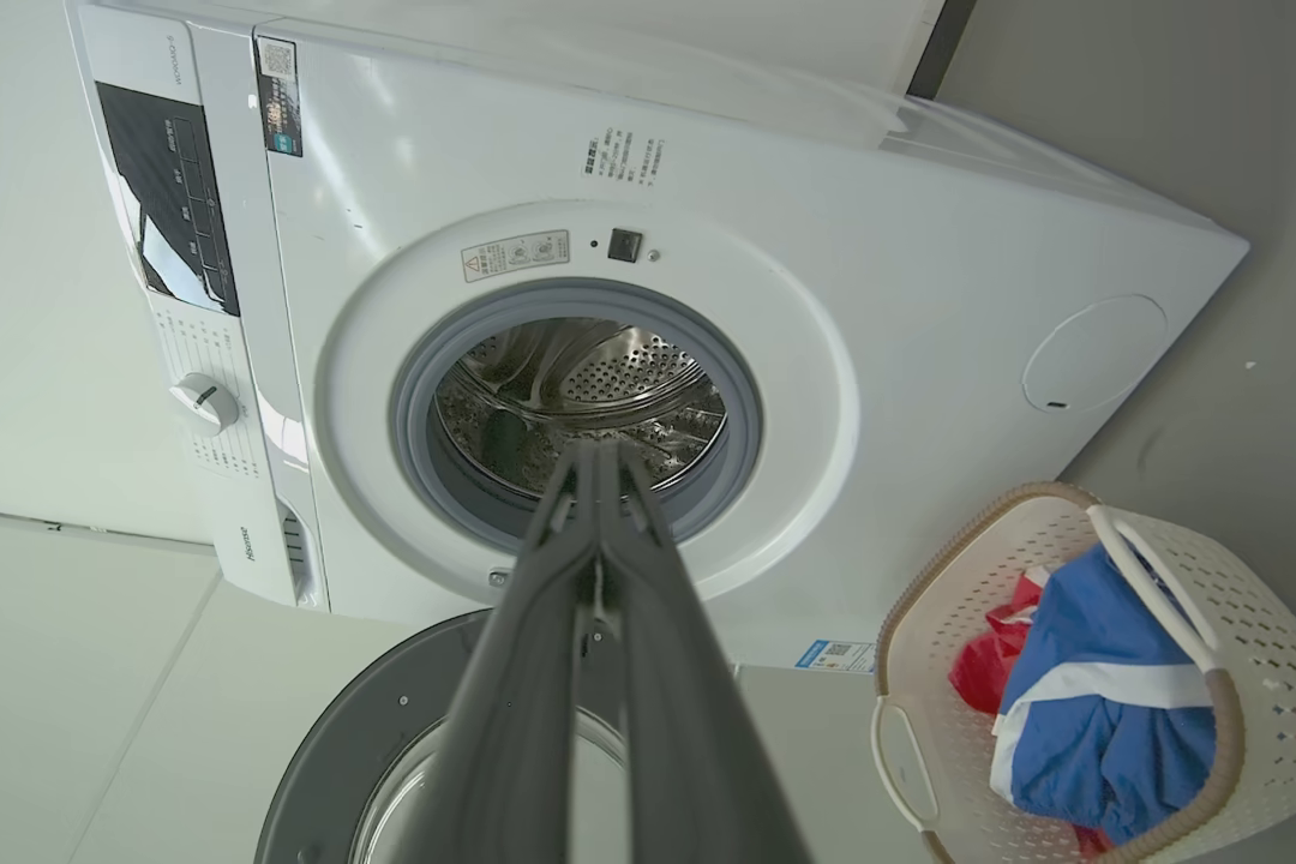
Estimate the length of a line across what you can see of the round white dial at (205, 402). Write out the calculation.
Actual span ~ 5.3 cm
Endpoints: (187, 375), (223, 429)
Apparent span = sqrt((223 - 187)**2 + (429 - 375)**2) = 65 px
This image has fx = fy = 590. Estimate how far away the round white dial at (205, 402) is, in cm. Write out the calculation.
Distance from the camera = focal length * actual span / apparent span = 590 * 5.3 / 65 = 48.1 cm
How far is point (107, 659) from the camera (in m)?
1.088
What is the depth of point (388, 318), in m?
0.461
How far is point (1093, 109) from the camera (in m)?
0.589
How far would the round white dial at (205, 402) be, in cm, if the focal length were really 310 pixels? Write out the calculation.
Distance from the camera = focal length * actual span / apparent span = 310 * 5.3 / 65 = 25.3 cm
